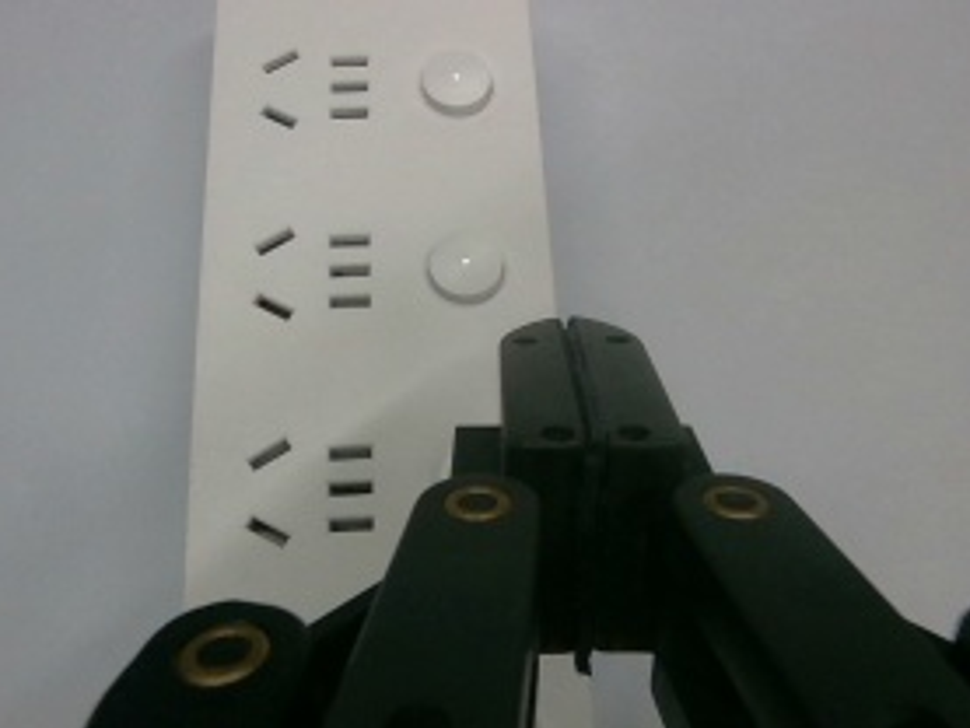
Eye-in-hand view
[request] Camera-to-round button at (456, 78) range?
(A) 10 centimeters
(B) 16 centimeters
[reply] B
